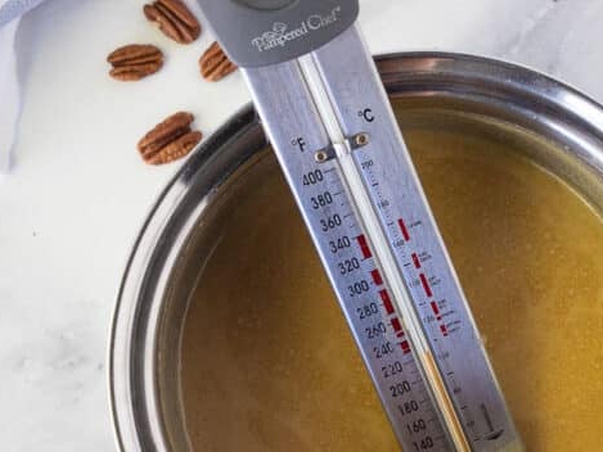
1. How wide does the pecan half @ 170,139 measure in centimetres?
1.8 cm
2. What depth would a depth sensor at the camera report for the pecan half @ 170,139 in centimetres?
70.1 cm
